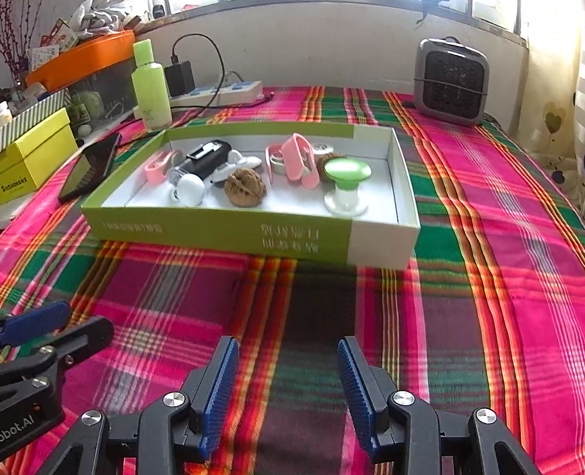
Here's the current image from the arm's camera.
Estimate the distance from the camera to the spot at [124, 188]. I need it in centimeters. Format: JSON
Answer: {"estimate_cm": 23.2}
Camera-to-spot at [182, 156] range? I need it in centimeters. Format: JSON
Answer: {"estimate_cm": 29.9}
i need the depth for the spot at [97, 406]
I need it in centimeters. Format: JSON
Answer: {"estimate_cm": 10.7}
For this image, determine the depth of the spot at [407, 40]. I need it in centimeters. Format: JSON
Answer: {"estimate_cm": 48.1}
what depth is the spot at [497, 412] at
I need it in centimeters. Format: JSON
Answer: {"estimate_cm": 9.5}
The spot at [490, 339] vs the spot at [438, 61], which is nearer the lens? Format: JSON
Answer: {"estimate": "spot at [490, 339]"}
